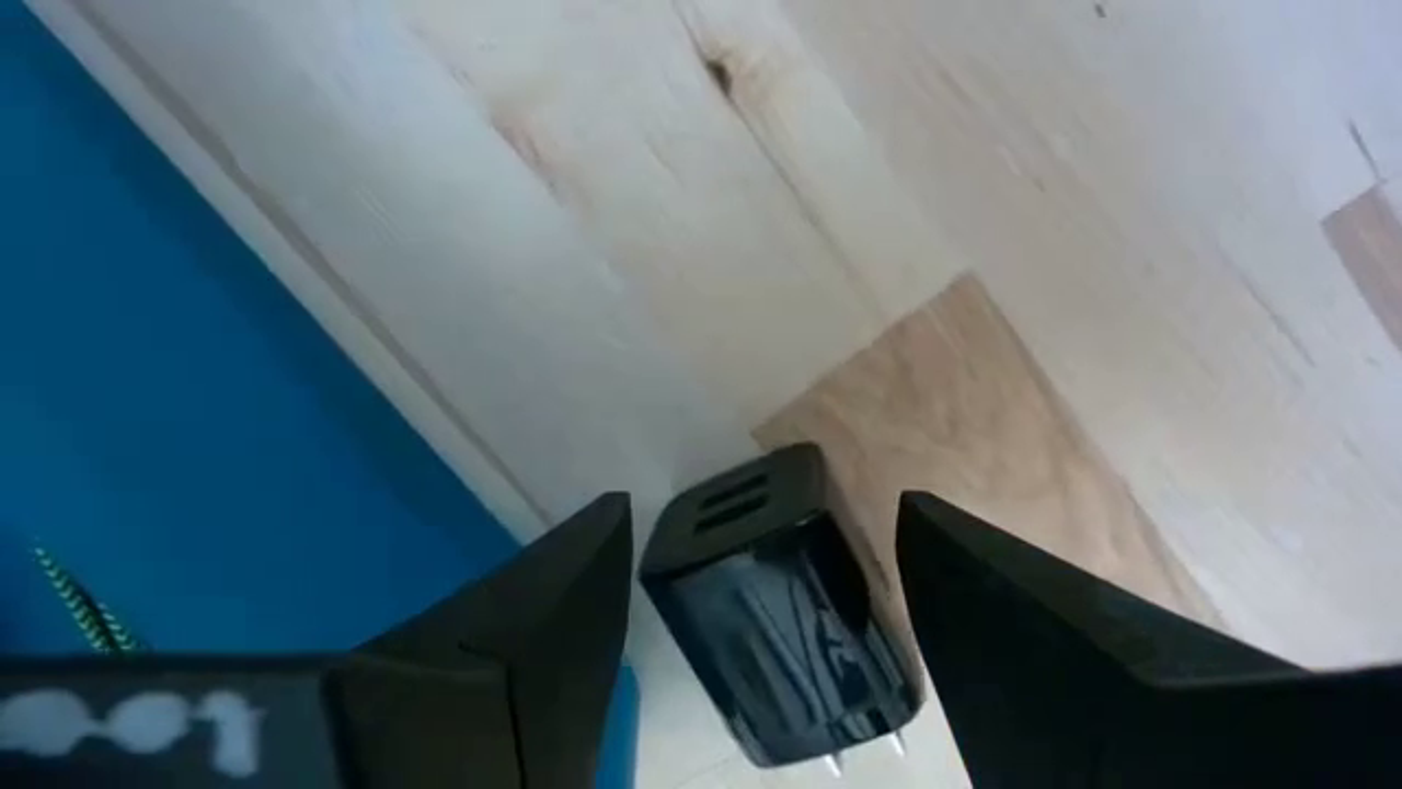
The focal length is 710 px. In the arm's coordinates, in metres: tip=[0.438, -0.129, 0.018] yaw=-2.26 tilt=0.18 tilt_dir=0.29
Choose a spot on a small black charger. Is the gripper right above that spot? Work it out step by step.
Small black charger: pixel (772, 610)
Spot straight below the gripper: (772, 524)
Error right in the picture ~ 0.001 m
Error up in the picture ~ -0.009 m
Picture right, in the arm's axes = (cos(yaw), sin(yaw)) = (cos(-2.26), sin(-2.26)) = (-0.636, -0.772)
Picture up, in the arm's axes = (-sin(yaw), cos(yaw)) = (0.772, -0.636)
Move = error right * picture right + error up * picture up = 0.001 * (-0.636, -0.772) + (-0.009) * (0.772, -0.636) = (-0.008, 0.005) m
New position = tip + move = (0.438, -0.129) + (-0.008, 0.005) = (0.430, -0.124) m
Distance to move = sqrt((-0.008)**2 + 0.005**2) = 0.009 m
Lined up (within 0.02 m)? 0.009 < 0.02, so yes
